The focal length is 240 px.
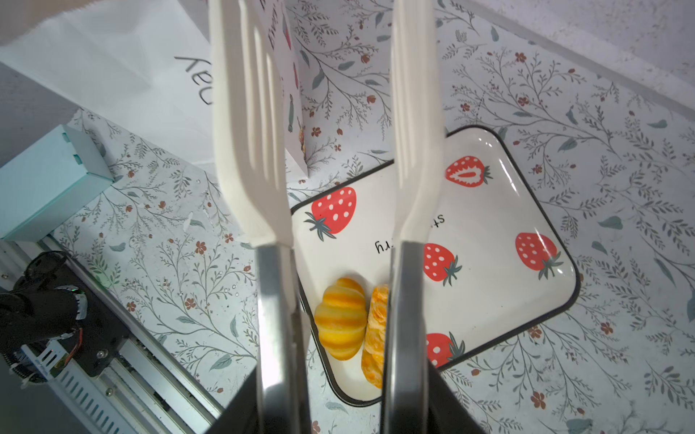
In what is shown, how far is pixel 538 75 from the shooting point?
0.393 meters

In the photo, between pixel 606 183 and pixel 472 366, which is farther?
pixel 606 183

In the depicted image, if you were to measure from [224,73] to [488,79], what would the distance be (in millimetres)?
460

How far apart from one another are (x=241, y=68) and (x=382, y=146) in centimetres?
33.7

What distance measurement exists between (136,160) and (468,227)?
1.796 feet

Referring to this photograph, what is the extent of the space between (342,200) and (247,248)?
0.525 ft

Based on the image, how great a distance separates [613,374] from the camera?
0.306m

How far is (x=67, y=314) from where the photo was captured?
338 millimetres

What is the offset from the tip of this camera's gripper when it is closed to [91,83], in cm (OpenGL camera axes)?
(-16.5, 12.9, -6.4)

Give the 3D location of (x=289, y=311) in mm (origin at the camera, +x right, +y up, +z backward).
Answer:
(-15, -25, -64)

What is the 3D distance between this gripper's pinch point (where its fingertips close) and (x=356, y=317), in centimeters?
21.5

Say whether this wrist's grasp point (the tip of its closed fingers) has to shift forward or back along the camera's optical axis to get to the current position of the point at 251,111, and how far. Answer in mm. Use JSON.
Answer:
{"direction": "back", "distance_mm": 27}

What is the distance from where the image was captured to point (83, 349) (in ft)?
1.141

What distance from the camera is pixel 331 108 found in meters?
0.407

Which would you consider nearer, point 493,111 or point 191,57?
point 191,57

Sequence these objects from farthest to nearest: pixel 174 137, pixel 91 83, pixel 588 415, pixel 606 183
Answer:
pixel 606 183, pixel 588 415, pixel 174 137, pixel 91 83

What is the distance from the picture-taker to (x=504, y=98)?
0.389 meters

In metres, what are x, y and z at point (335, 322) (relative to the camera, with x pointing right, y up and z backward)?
(-0.011, -0.124, -0.290)

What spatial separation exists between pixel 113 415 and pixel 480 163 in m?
0.623

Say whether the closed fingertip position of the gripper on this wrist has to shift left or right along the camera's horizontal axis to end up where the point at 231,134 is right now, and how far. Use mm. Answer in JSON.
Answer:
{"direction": "left", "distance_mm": 28}

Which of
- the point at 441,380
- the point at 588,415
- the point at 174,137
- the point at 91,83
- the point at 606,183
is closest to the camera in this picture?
the point at 441,380

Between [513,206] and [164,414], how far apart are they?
22.07 inches

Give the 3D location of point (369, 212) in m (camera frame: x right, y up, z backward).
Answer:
(0.037, -0.002, -0.363)

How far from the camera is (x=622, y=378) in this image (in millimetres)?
305

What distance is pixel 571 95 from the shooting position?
0.382 meters

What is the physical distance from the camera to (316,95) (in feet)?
1.357
